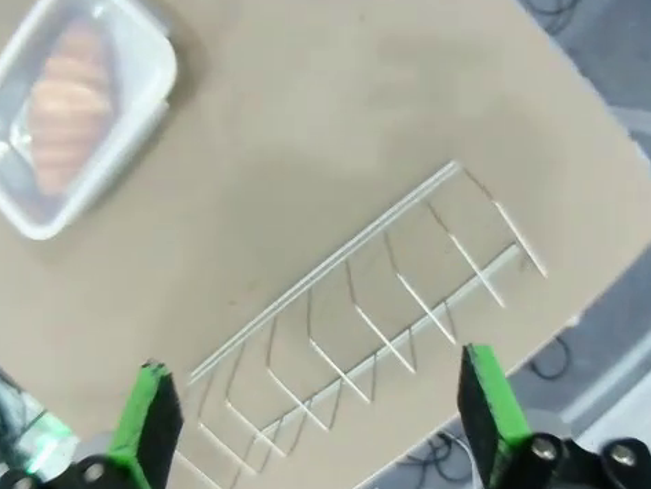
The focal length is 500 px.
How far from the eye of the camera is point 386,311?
1.359ft

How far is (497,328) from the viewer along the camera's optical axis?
41.3 centimetres

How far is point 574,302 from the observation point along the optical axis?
402mm

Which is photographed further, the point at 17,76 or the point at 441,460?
the point at 441,460

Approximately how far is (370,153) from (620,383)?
1.441 meters

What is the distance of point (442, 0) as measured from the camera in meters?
0.340

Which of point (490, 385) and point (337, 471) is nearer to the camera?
point (490, 385)

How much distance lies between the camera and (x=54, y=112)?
1.101 feet

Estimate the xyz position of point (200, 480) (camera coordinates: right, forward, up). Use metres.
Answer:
(-0.135, 0.487, -0.252)

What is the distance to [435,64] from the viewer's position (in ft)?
1.164

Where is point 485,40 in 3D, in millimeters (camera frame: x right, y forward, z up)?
(120, 346, 155)

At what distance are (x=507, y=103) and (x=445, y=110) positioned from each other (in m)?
0.050

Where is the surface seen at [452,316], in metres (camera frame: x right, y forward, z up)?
(0.107, 0.412, -0.060)

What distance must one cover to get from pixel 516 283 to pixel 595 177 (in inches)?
4.40

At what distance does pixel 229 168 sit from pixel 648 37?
4.246ft

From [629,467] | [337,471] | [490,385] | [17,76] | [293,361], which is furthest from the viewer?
[337,471]

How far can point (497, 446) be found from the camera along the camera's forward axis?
9.7 centimetres

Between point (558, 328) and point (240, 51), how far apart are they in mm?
355

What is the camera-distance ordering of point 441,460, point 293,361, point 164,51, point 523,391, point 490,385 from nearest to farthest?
1. point 490,385
2. point 164,51
3. point 293,361
4. point 523,391
5. point 441,460

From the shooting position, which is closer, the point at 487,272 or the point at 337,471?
the point at 487,272

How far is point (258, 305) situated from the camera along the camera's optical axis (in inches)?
16.58

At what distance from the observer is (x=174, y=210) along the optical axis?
401 millimetres

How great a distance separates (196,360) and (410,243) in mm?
220
